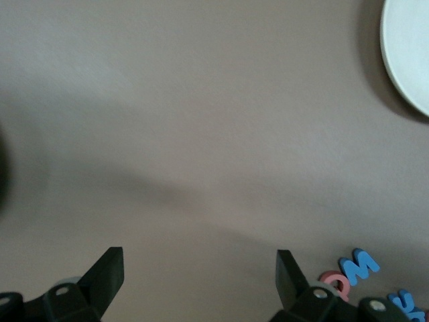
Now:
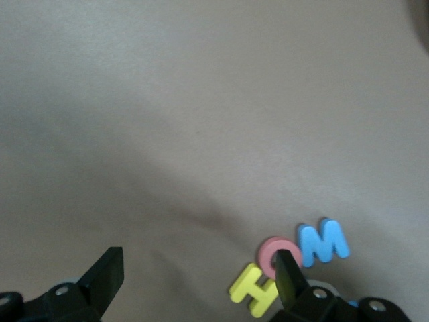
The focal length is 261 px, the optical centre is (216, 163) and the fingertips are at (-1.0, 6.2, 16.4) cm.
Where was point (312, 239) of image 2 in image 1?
[352, 267]
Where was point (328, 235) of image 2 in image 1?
[362, 261]
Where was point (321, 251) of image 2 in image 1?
[360, 273]
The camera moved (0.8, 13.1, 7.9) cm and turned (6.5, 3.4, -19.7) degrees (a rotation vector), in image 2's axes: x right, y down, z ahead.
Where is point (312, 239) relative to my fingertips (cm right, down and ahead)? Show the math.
Match in image 1: (352, 267)
Lens distortion: small
Corrected for the turn = (352, 267) rotated by (-6.5, -3.4, 19.7) degrees = (292, 339)
Parallax in y = 339 - 239 = 100 px
Pixels from centre = 339 - 163 = 176 px
Depth = (focal length × move down - pixels from centre × move ahead) / parallax = (261 × 13.1 - 176 × 7.9) / 100 = (3419.1 - 1390.4) / 100 = 2028.7 / 100 = 20.3 cm
Right of the camera = (x - centre x) × depth / focal length = (312 - 216) × 20.3 / 261 = 7.5 cm
Down from the camera = (y - centre y) × depth / focal length = (239 - 163) × 20.3 / 261 = 5.9 cm
From the fingertips = (right, down, depth) - fingertips = (7.5, 5.9, 20.3) - (-1.0, 6.2, 16.4) = (8.5, -0.3, 3.9) cm
Would the fingertips close on that exact spot? no
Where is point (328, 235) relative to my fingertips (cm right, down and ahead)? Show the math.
Match in image 1: (362, 261)
Lens distortion: small
Corrected for the turn = (362, 261) rotated by (-6.5, -3.4, 19.7) degrees = (303, 336)
Parallax in y = 336 - 235 = 101 px
Pixels from centre = 336 - 163 = 173 px
Depth = (focal length × move down - pixels from centre × move ahead) / parallax = (261 × 13.1 - 173 × 7.9) / 101 = (3419.1 - 1366.7) / 101 = 2052.4 / 101 = 20.3 cm
Right of the camera = (x - centre x) × depth / focal length = (328 - 216) × 20.3 / 261 = 8.7 cm
Down from the camera = (y - centre y) × depth / focal length = (235 - 163) × 20.3 / 261 = 5.6 cm
From the fingertips = (right, down, depth) - fingertips = (8.7, 5.6, 20.3) - (-1.0, 6.2, 16.4) = (9.7, -0.6, 3.9) cm
Would the fingertips close on that exact spot? no
